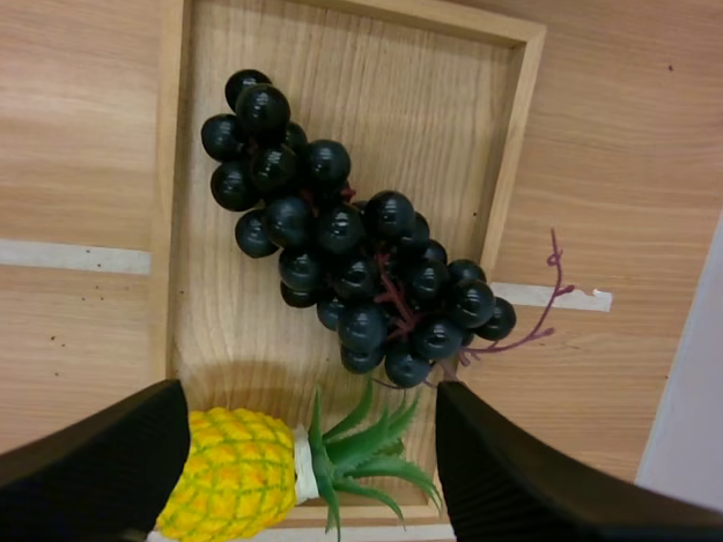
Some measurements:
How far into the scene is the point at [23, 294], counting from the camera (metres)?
0.212

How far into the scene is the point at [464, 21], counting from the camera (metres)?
0.193

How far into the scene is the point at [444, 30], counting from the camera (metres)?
0.201

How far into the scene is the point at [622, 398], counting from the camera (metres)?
0.283

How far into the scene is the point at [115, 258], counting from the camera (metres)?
0.215

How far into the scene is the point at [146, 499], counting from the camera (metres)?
0.095

